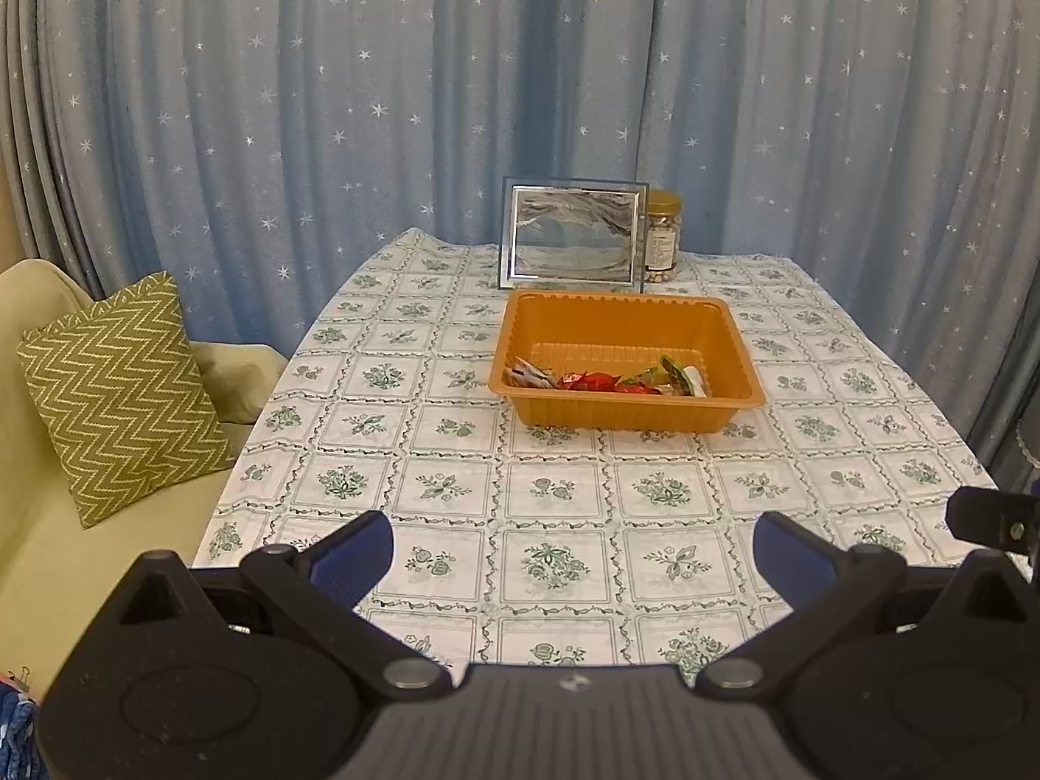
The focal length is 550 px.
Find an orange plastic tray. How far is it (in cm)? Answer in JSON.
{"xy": [562, 333], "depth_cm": 68.9}
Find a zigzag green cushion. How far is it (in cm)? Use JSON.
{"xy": [111, 373], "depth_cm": 73.9}
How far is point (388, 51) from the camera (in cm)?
80.6
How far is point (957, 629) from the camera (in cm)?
5.8
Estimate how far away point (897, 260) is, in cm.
104.5
